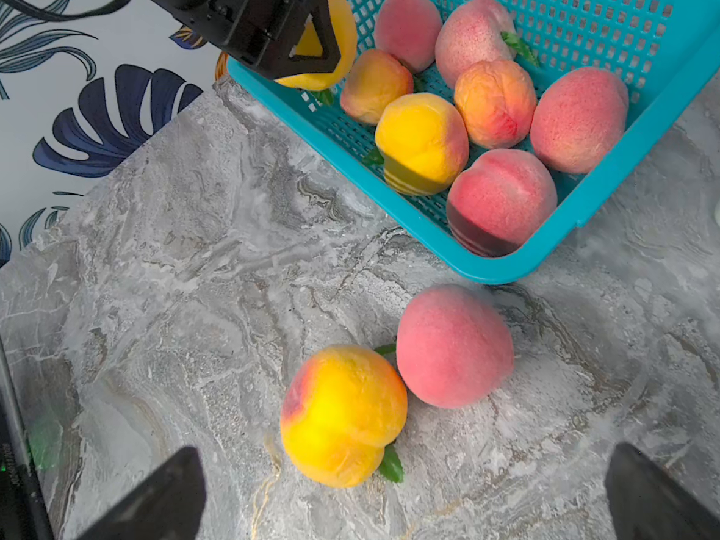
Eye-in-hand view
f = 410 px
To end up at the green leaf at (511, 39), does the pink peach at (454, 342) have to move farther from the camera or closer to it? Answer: Farther.
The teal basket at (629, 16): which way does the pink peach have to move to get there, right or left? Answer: Right.
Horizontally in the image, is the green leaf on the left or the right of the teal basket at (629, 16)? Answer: Left.
